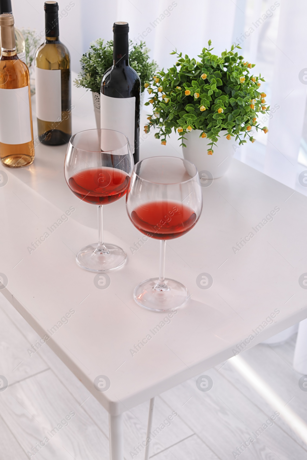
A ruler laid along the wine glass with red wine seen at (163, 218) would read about 0.22m.
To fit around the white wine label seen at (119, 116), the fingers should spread 0.07m.
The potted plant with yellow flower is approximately 0.23m in width.
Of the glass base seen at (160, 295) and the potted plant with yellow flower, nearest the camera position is the glass base.
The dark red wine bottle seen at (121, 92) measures 0.07m across.
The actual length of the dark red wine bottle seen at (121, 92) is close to 0.26m.
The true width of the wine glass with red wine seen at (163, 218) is 0.10m.
